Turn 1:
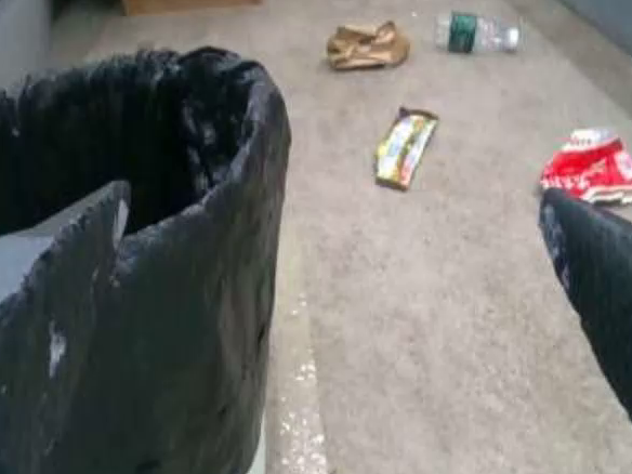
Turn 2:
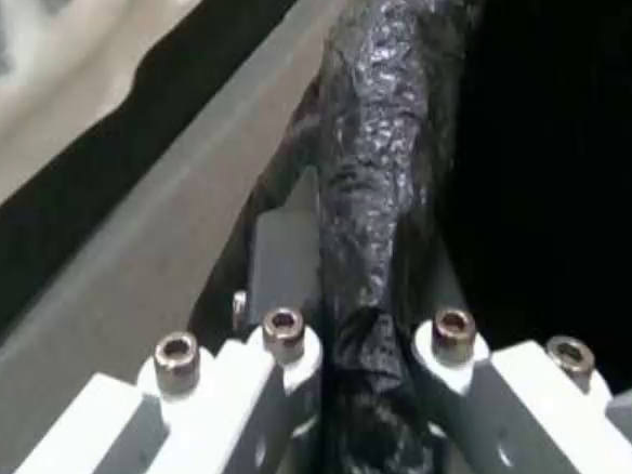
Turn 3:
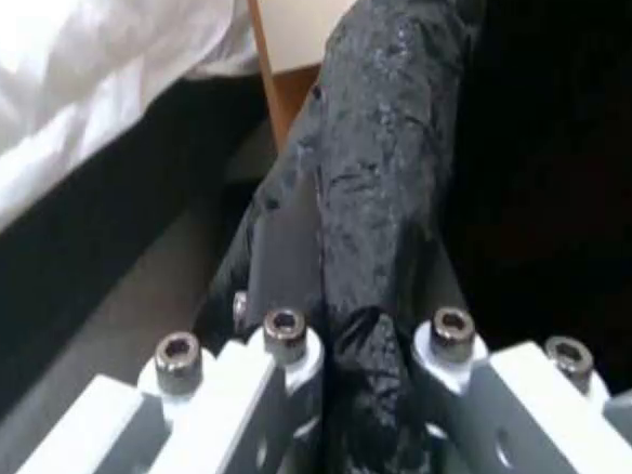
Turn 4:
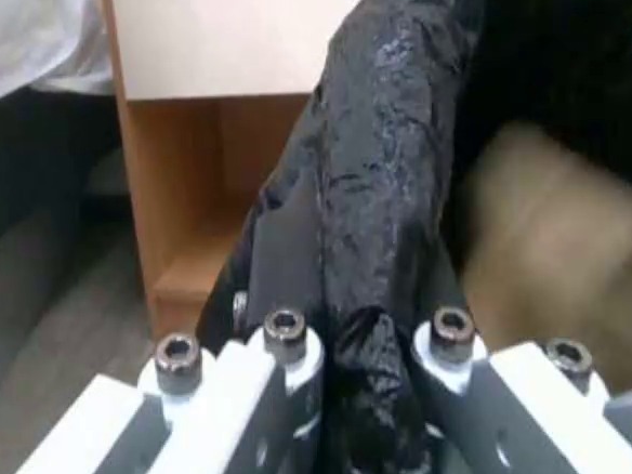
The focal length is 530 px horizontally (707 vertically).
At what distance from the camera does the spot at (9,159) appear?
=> 22.5 inches.
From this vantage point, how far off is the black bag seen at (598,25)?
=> 7.2 inches.
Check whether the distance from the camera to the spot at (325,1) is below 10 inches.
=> No.
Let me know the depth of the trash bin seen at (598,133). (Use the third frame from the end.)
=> 7.4 inches.
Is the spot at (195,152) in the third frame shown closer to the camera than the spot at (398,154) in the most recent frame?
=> No.
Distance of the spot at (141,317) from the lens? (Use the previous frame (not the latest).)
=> 24.9 inches.
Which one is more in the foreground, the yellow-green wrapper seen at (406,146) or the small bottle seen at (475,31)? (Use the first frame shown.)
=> The yellow-green wrapper.
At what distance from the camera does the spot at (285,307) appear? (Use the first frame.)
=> 25.3 inches.
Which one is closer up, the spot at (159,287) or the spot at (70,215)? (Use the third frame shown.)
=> The spot at (70,215).
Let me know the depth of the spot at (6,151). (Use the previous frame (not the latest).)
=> 14.0 inches.
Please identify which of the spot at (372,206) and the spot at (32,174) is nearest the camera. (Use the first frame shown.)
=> The spot at (32,174).
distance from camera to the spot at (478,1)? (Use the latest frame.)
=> 5.3 inches.
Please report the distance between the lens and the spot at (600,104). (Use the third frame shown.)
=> 7.8 inches.
